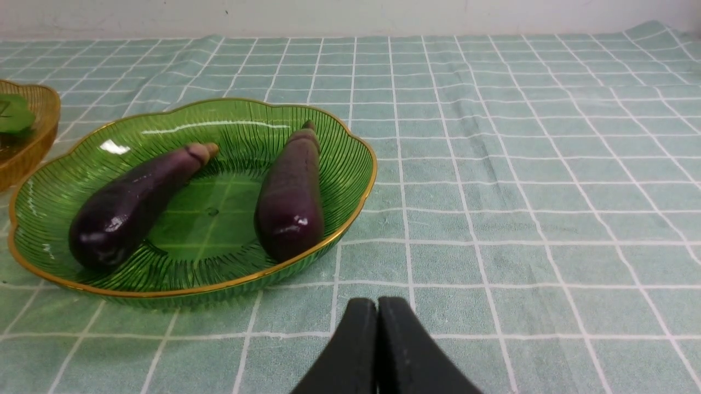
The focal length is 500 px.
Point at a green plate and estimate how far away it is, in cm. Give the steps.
Pixel: (200, 261)
Opposite edges: (8, 245), (376, 164)
Size in the image = √((376 - 8)² + (245 - 164)²) = 377 px
Actual size ≈ 23.7 cm
Distance = focal length · actual size / size in the image = 500 · 23.7 / 377 = 31.4 cm
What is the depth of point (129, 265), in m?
0.33
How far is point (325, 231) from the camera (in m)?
0.35
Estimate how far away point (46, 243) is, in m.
0.33
